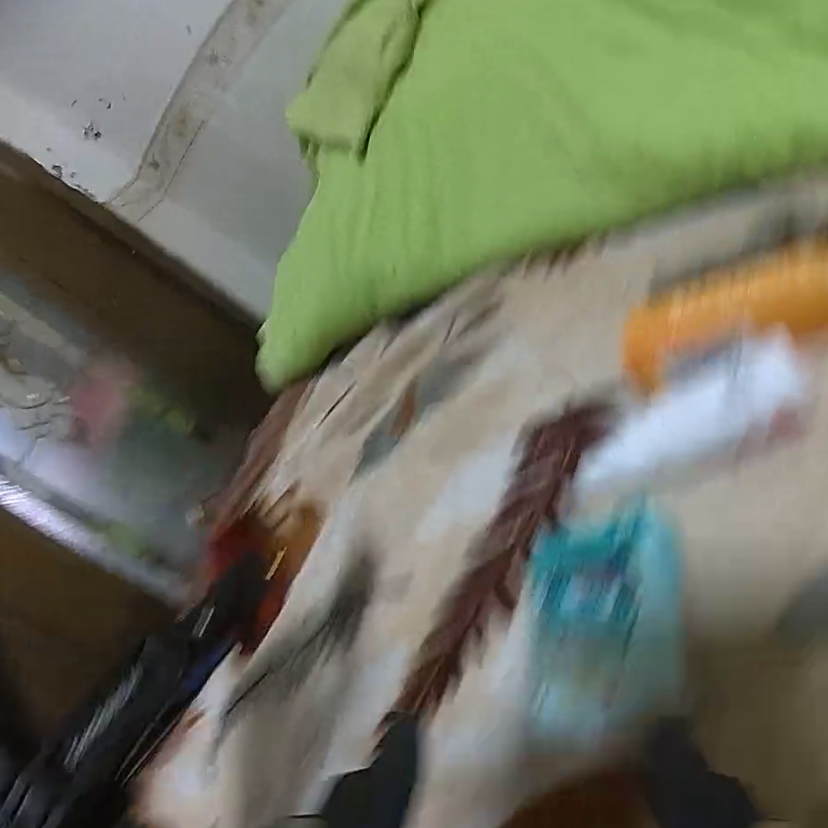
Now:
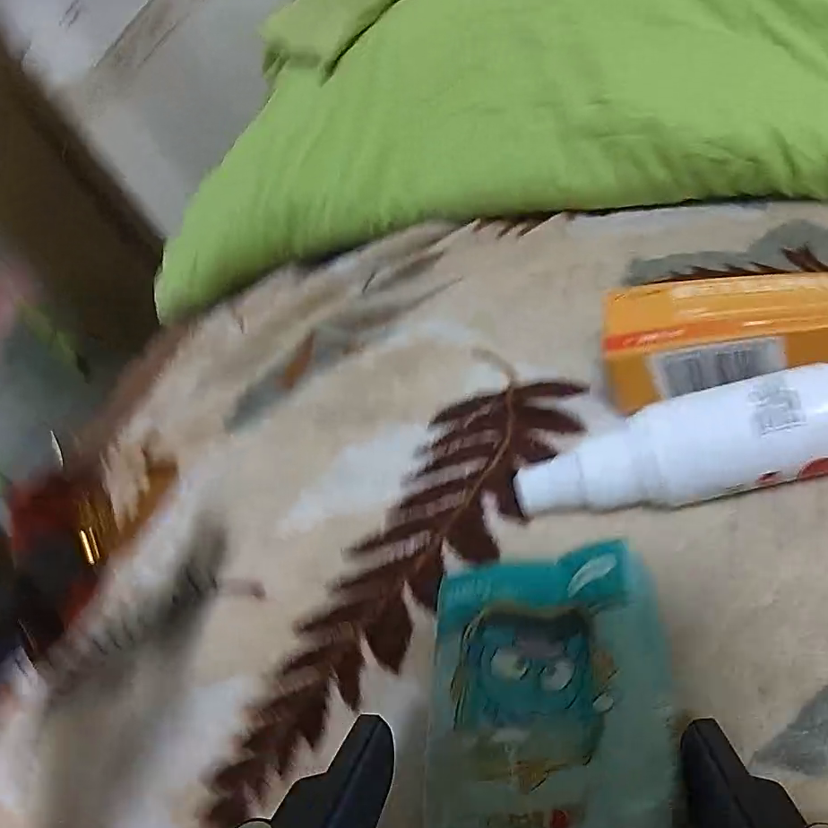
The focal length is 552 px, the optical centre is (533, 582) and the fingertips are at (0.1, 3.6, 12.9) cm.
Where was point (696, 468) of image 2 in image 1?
[693, 437]
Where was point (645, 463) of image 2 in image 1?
[656, 441]
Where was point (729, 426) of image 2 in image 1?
[708, 400]
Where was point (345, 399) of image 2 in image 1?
[451, 431]
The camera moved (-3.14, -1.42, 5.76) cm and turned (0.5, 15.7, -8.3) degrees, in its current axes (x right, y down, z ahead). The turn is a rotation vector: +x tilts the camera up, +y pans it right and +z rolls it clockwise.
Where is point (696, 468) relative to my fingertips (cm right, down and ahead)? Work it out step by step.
In image 1: (693, 437)
Lens distortion: small
With the camera's turn undone = (693, 437) rotated by (-0.5, -15.7, 8.3) degrees = (556, 461)
Shift in x = 556 - 696 = -140 px
Pixels from centre = 556 - 533 = 23 px
Depth = (focal length * move right - pixels from centre * move ahead) / shift = (552 * (-3.14) - 23 * 5.76) / (-140) = (-1733.28 - 132.48) / (-140) = -1865.76 / (-140) = 13.3 cm
Right of the camera: about 4.1 cm
Down from the camera: about -2.9 cm
Offset = (right, down, depth) - fingertips = (4.1, -2.9, 13.3) - (0.1, 3.6, 12.9) = (4.0, -6.5, 0.4) cm
Between the fingers? no
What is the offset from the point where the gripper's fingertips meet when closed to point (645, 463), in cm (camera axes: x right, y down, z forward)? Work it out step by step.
In image 1: (656, 441)
Lens distortion: small
With the camera's turn undone = (656, 441) rotated by (-0.5, -15.7, 8.3) degrees = (521, 458)
Shift in x = 521 - 645 = -124 px
Pixels from centre = 521 - 533 = -12 px
Depth = (focal length * move right - pixels from centre * move ahead) / shift = (552 * (-3.14) - (-12) * 5.76) / (-124) = (-1733.28 - (-69.12)) / (-124) = -1664.16 / (-124) = 13.4 cm
Right of the camera = (x - centre x) * depth / focal length = (645 - 533) * 13.4 / 552 = 2.7 cm
Down from the camera = (y - centre y) * depth / focal length = (463 - 582) * 13.4 / 552 = -2.9 cm
Offset = (right, down, depth) - fingertips = (2.7, -2.9, 13.4) - (0.1, 3.6, 12.9) = (2.6, -6.5, 0.5) cm
Between the fingers? no
